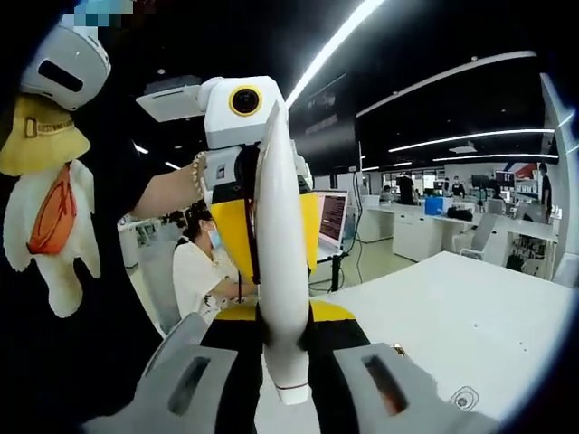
What's the range from the camera to pixel (401, 320), in mm? Tell me briefly. 427 millimeters or so.
Let me know the depth of the white tube located at (279, 253). I need it in mm. Tell me briefly. Close to 80 millimeters.
i need the depth for pixel (164, 299)
I need it in mm. Tell me briefly. 697 millimeters or so.
Check whether the distance from the camera to pixel (332, 231) is below 1800 millimeters. Reply YES or NO. YES
Give me the range from the camera to pixel (307, 93). I need it in mm. Tell me briefly. I'd estimate 2643 millimeters.
Can you tell me whether pixel (412, 226) or pixel (354, 103) is closer to the camera? Tell me briefly. It's pixel (354, 103).
Along the viewing direction, how far away is pixel (266, 260), in mm? Tell me briefly. 81 millimeters, roughly.
